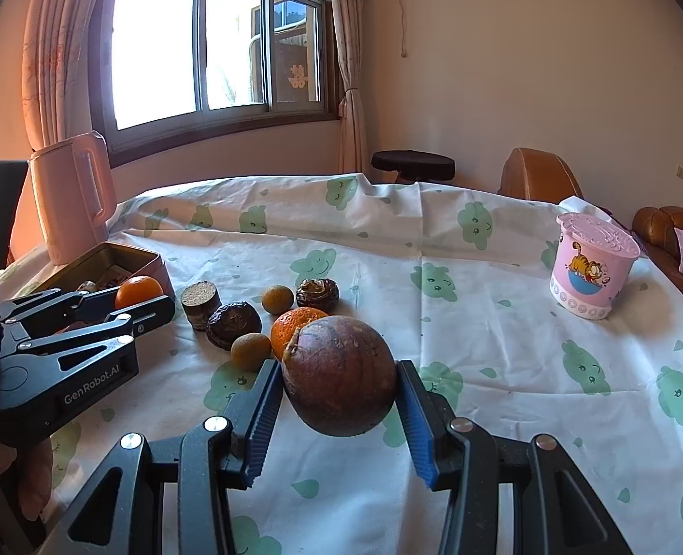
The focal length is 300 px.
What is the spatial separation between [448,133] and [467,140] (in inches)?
6.37

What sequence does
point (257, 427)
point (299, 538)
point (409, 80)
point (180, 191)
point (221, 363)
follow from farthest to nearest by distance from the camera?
1. point (409, 80)
2. point (180, 191)
3. point (221, 363)
4. point (299, 538)
5. point (257, 427)

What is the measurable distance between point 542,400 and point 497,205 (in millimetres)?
258

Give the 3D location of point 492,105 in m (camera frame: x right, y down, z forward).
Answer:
(1.152, -1.327, 1.771)

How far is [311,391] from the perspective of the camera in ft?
0.314

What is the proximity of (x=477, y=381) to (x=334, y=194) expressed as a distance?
0.949 feet

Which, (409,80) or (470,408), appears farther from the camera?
(409,80)

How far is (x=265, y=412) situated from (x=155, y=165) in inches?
54.73

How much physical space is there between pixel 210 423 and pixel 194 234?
360 millimetres

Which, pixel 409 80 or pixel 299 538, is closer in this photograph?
pixel 299 538

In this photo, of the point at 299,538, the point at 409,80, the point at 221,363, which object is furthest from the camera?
the point at 409,80

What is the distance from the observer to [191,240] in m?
0.368

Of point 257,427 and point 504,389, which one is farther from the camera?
point 504,389

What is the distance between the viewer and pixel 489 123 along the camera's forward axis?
1858mm

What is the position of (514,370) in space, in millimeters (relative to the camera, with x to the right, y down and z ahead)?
(128, 67, 183)

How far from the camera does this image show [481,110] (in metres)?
1.839

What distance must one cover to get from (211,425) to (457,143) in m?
2.481

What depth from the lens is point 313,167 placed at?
6.719 feet

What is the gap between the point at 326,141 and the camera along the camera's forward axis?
2088mm

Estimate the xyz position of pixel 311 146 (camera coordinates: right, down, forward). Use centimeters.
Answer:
(-21.1, -94.0, 196.5)

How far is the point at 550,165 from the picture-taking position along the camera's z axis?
99.0 centimetres

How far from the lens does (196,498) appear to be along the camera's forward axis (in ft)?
0.146

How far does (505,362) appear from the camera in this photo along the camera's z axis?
0.625 feet
